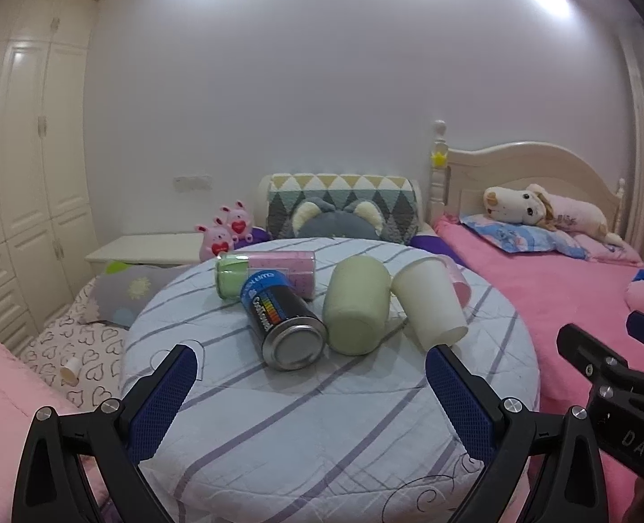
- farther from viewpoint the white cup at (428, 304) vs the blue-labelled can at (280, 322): white cup
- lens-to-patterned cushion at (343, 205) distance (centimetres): 115.3
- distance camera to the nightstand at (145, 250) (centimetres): 124.3
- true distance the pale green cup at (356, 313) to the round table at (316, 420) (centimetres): 10.4
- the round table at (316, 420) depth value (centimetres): 19.6
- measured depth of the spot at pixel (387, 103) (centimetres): 112.7
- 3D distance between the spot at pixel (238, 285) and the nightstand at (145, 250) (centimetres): 121.6
